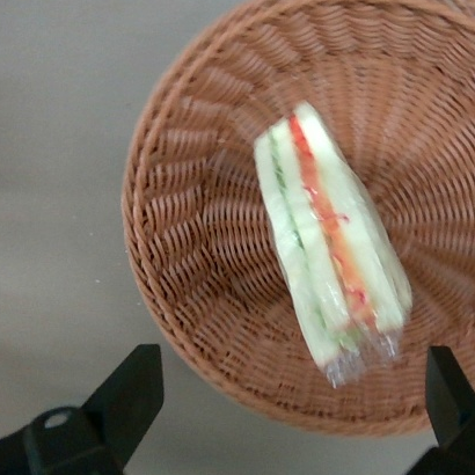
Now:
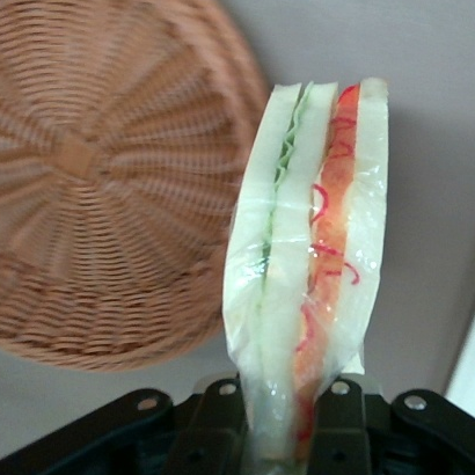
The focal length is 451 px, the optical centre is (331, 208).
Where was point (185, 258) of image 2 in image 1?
[456, 309]
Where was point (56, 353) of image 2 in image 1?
[342, 421]
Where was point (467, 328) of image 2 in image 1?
out of view
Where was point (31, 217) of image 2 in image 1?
hidden
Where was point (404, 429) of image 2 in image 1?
on the gripper
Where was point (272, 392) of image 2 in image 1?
moved
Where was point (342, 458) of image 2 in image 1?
on the gripper
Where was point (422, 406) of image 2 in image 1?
on the gripper
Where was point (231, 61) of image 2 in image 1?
out of view
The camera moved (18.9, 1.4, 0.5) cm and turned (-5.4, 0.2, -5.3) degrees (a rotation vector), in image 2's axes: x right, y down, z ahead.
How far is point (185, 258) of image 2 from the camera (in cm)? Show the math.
Same point in image 1: (456, 309)
Lens distortion: small
Without the rotation = (456, 309) rotated by (5.4, -0.2, 5.3) degrees = (444, 276)
Parallax in x = 444 - 185 = 259 px
Pixels from centre = 444 - 331 = 113 px
Depth = (focal length · move right - pixels from centre · move ahead) / parallax = (451 · 18.9 - 113 · 0.5) / 259 = (8523.9 - 56.5) / 259 = 8467.4 / 259 = 32.7 cm
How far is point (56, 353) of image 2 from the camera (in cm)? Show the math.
Same point in image 1: (342, 421)
Lens distortion: small
Without the rotation = (342, 421) rotated by (5.4, -0.2, 5.3) degrees = (323, 371)
Parallax in x = 323 - 56 = 267 px
Pixels from centre = 323 - 331 = -8 px
Depth = (focal length · move right - pixels from centre · move ahead) / parallax = (451 · 18.9 - (-8) · 0.5) / 267 = (8523.9 - (-4)) / 267 = 8527.9 / 267 = 31.9 cm
